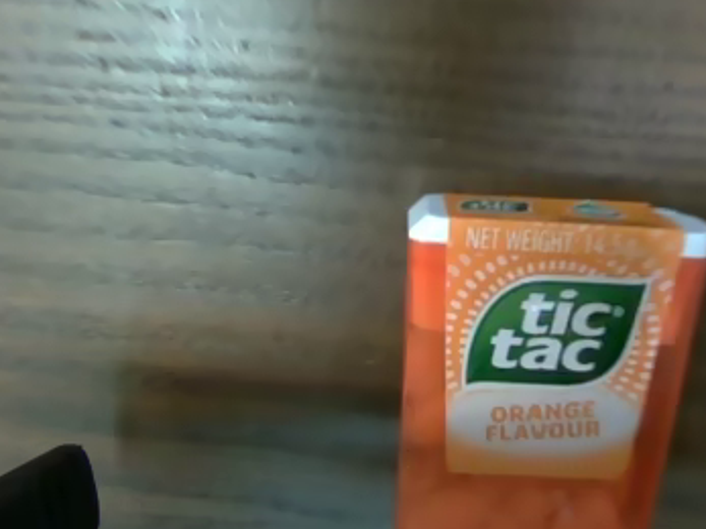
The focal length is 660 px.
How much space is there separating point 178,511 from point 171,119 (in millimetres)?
65

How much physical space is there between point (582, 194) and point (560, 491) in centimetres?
4.2

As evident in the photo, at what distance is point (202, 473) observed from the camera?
0.365ft

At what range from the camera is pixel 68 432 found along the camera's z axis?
110 mm

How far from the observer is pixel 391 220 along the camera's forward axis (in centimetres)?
9.8

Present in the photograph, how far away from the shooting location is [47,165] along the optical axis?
0.098 meters

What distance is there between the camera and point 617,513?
0.284ft

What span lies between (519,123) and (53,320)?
7.7 cm

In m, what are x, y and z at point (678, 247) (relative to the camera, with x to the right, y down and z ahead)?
(0.039, -0.002, 0.076)

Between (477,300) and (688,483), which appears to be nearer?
(477,300)

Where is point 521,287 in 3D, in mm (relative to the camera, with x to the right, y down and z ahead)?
(20, 3, 78)

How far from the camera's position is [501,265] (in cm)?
7.7

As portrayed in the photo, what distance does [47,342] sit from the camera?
10.6cm

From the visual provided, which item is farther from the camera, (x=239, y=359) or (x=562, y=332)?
(x=239, y=359)

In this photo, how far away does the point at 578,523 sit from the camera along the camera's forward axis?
8.7 cm

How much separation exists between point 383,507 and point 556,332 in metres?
0.050

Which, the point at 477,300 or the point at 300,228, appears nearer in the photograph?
the point at 477,300

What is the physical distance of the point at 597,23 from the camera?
89 mm

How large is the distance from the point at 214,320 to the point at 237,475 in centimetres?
2.7

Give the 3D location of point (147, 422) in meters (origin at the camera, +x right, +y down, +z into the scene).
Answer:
(-0.033, 0.025, 0.109)
